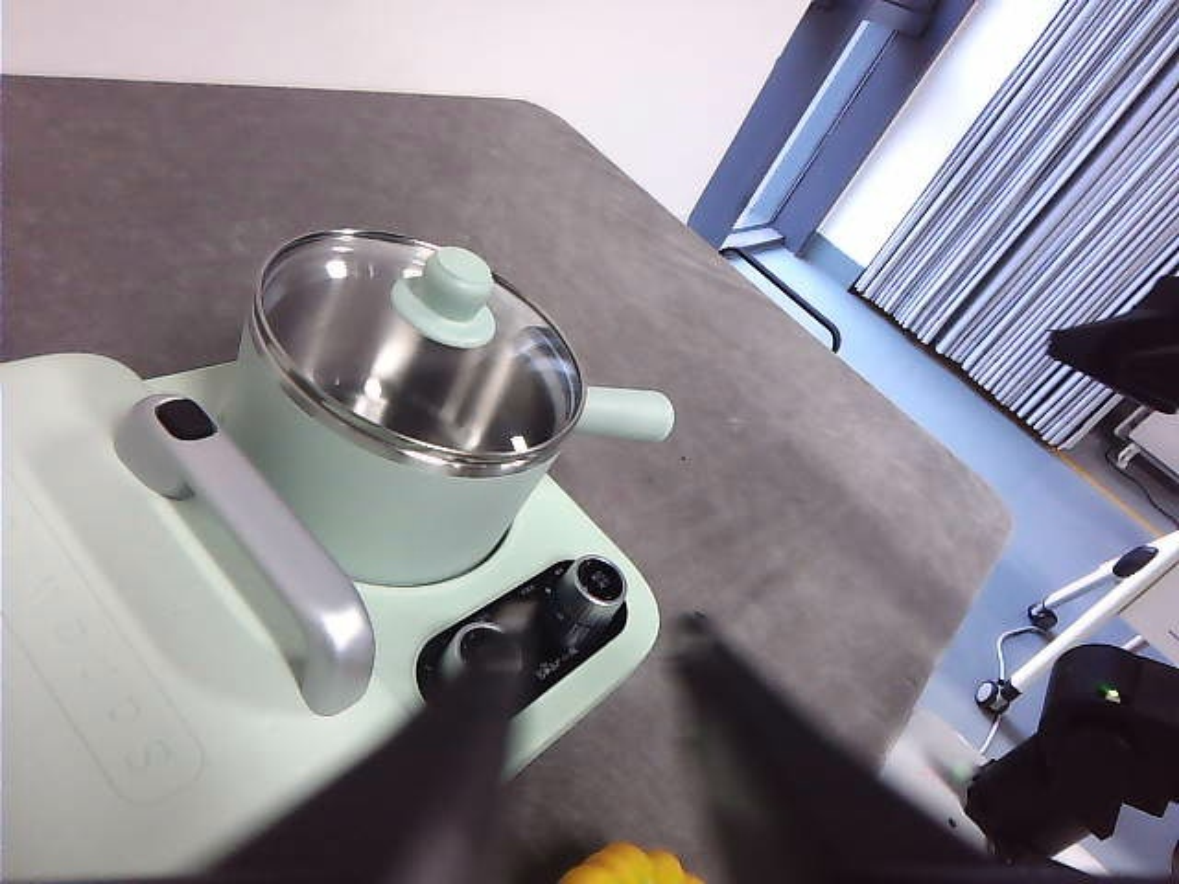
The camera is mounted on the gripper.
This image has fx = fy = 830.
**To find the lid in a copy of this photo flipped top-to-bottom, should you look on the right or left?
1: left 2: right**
1

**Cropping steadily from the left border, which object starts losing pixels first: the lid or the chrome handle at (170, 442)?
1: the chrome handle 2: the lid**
1

